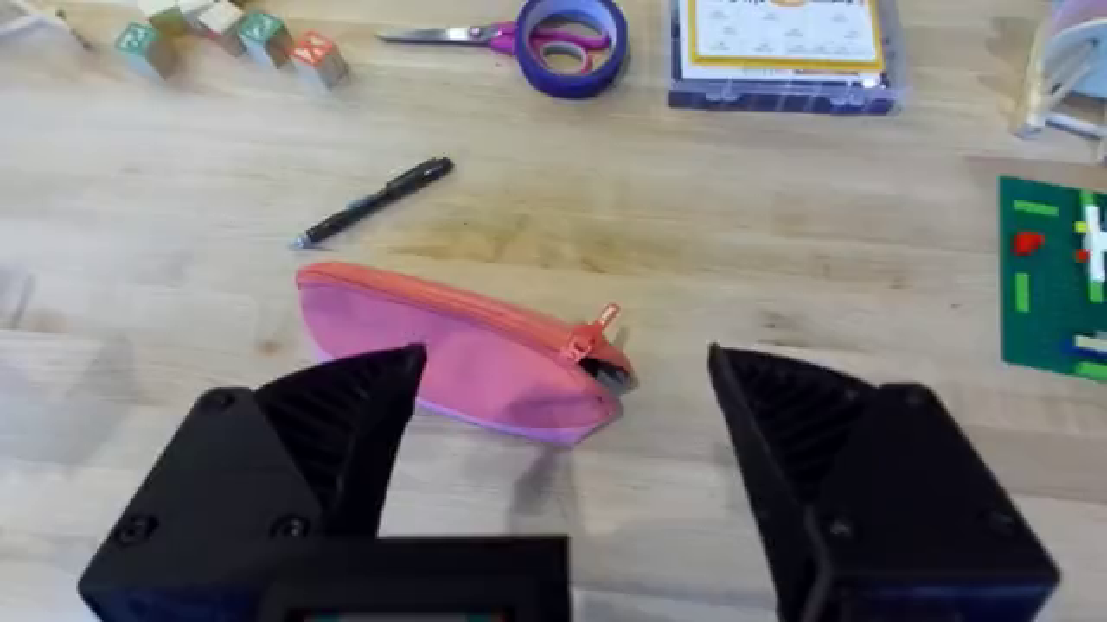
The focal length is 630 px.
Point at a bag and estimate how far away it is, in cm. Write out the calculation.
Pixel: (460, 353)
Endpoints: (308, 330), (633, 382)
Apparent span = √((633 - 308)² + (382 - 330)²) = 329 px
Real span ≈ 22.8 cm
Depth = focal length · real span / apparent span = 630 · 22.8 / 329 = 43.7 cm
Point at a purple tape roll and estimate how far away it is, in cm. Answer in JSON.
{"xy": [571, 40], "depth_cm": 56.0}
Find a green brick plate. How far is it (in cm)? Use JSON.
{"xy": [1052, 275], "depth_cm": 48.2}
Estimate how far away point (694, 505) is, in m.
0.431
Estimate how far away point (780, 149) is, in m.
0.530
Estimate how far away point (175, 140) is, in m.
0.541
